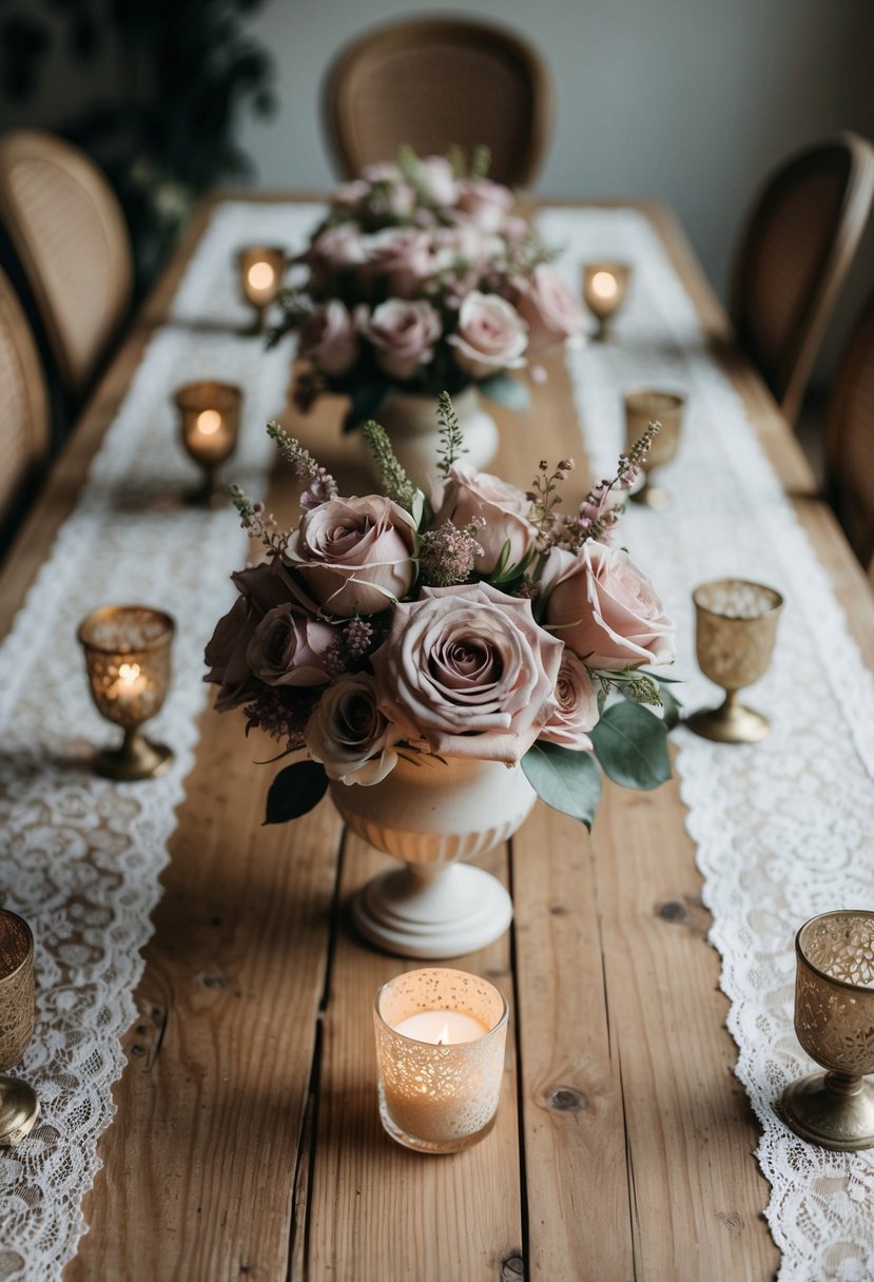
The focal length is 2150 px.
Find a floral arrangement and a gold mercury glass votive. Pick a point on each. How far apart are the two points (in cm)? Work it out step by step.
Floral arrangement: at (447, 633), depth: about 102.6 cm
Gold mercury glass votive: at (440, 1057), depth: about 102.7 cm
Difference across the image: about 20.4 cm
Depth difference = 102.7 - 102.6 = 0.1 cm
Distance = sqrt(difference across the image^2 + depth difference^2) = sqrt(20.4^2 + 0.1^2) = 20.4 cm
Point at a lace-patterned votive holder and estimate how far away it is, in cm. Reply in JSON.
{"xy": [834, 1030], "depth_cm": 104.1}
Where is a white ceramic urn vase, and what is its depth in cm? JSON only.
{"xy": [435, 852], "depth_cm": 115.3}
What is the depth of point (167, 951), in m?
1.190
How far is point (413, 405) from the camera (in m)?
1.655
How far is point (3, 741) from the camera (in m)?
1.369
